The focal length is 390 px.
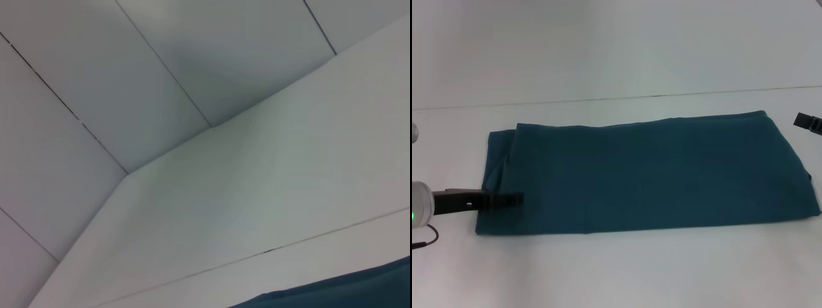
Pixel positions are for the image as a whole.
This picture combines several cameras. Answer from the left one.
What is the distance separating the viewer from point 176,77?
1.047 metres

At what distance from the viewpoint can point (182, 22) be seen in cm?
95.8

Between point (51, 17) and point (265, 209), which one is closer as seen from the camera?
point (265, 209)

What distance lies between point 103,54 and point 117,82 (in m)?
0.083

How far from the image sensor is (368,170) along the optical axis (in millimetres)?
494

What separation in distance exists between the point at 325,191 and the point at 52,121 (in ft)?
2.974

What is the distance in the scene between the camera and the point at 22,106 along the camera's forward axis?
3.626 ft

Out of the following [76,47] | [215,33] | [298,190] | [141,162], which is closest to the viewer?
[298,190]

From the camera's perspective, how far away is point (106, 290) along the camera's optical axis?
71.2cm

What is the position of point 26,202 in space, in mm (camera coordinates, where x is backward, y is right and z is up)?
(-1031, -479, -124)

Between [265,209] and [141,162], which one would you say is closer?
[265,209]

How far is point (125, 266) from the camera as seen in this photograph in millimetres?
743

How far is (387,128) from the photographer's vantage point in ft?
1.778

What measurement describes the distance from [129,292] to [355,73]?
57.7 cm

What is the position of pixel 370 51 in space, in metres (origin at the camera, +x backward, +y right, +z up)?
(-0.800, 0.329, 0.214)

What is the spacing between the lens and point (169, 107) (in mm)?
1106

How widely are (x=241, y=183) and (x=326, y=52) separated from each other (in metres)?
0.410
